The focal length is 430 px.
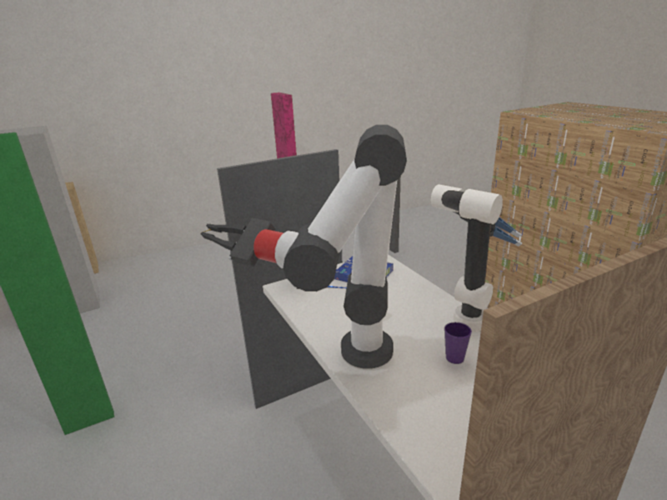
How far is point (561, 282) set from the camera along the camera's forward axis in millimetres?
588

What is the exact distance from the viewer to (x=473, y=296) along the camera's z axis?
1.18 meters

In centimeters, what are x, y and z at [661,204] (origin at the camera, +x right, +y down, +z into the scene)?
(144.0, -19.9, 190.6)

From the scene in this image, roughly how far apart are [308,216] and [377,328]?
36.08 inches

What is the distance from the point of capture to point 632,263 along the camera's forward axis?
63.7 centimetres

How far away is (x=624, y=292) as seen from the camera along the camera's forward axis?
660 millimetres

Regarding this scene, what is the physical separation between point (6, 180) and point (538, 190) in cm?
241.9

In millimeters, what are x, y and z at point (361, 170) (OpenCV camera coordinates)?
(57, -162, 884)

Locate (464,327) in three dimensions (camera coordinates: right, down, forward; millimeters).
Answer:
(335, 199, 1107)

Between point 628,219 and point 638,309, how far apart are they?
152.0 centimetres

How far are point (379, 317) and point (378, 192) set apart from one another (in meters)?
0.31

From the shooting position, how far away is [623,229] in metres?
1.99

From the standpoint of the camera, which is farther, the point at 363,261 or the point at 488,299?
the point at 488,299

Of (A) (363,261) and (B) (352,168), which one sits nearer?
(B) (352,168)

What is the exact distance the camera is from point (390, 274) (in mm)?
1539

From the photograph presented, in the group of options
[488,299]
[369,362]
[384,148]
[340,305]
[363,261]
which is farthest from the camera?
[340,305]

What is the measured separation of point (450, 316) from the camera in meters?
1.29

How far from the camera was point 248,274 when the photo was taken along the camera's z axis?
187.2 cm

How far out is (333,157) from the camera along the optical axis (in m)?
1.86

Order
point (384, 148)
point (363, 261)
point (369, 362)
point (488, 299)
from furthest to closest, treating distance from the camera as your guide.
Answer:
1. point (488, 299)
2. point (369, 362)
3. point (363, 261)
4. point (384, 148)

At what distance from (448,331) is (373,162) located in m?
0.50

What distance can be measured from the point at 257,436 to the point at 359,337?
3.962 feet

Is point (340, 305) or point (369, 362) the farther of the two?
point (340, 305)
